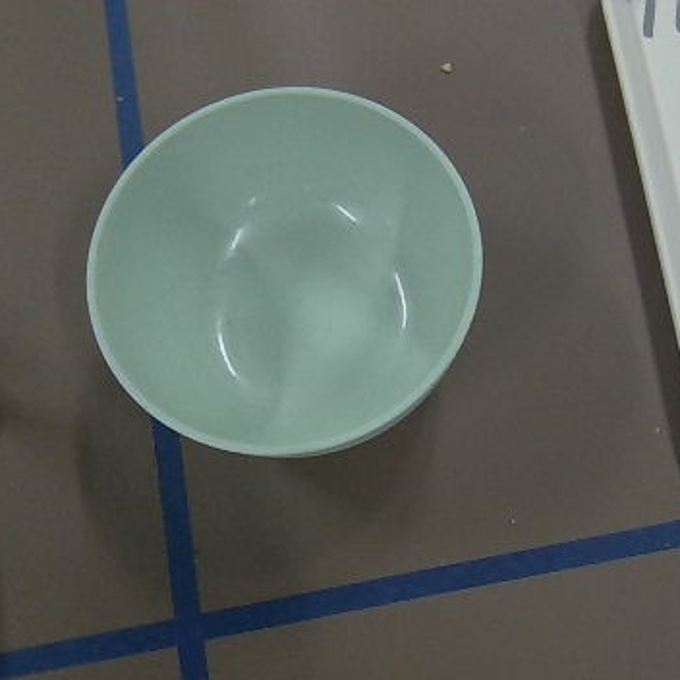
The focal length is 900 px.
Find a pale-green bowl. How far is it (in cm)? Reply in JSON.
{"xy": [286, 255], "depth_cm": 35.4}
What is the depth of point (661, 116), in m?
0.370
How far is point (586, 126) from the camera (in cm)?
37.3
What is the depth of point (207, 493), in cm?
34.6
